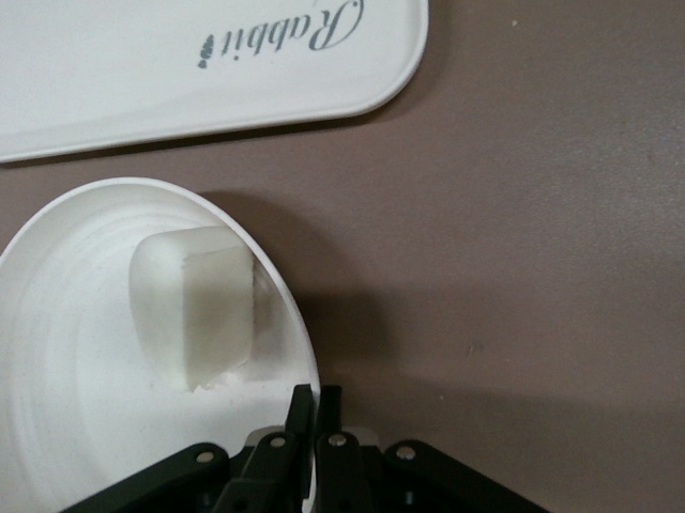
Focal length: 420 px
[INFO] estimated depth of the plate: 23.1 centimetres
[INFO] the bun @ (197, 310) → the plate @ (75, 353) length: 11.7 centimetres
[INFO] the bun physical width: 5.6 centimetres
